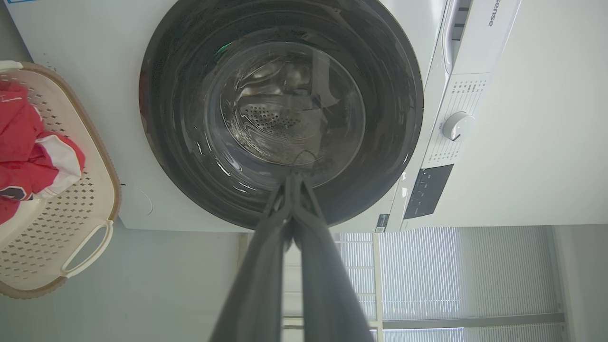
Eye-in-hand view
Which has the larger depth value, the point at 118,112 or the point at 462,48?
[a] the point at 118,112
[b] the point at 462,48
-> [a]
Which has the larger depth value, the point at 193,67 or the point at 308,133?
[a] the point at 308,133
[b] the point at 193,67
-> [a]
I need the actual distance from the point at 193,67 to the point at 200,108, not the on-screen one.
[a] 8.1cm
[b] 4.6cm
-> [a]
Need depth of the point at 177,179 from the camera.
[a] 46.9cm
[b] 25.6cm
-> [a]
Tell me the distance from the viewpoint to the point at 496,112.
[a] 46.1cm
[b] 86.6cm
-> [a]
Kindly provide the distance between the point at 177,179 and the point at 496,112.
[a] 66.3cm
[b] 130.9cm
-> [a]
